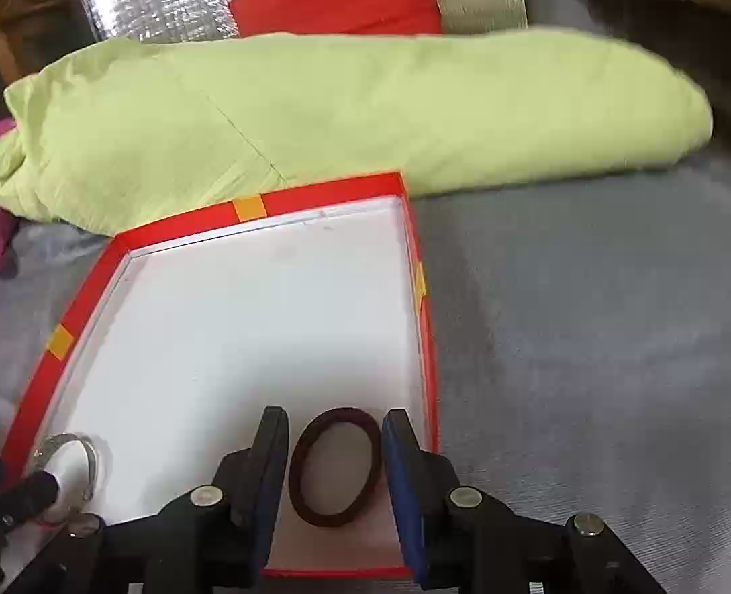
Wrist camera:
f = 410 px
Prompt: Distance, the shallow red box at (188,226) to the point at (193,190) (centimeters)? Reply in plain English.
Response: It's about 4.6 centimeters.

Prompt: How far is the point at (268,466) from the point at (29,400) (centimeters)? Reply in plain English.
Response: It's about 24.9 centimeters.

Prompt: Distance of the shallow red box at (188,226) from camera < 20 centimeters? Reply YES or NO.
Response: NO

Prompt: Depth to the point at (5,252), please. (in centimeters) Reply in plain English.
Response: 42.9 centimeters.

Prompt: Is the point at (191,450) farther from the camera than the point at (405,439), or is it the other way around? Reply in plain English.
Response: The point at (191,450) is deeper.

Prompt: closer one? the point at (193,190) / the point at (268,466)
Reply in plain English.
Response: The point at (268,466) is closer.

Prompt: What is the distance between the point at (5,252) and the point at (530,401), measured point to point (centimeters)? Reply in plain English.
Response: Roughly 65.8 centimeters.

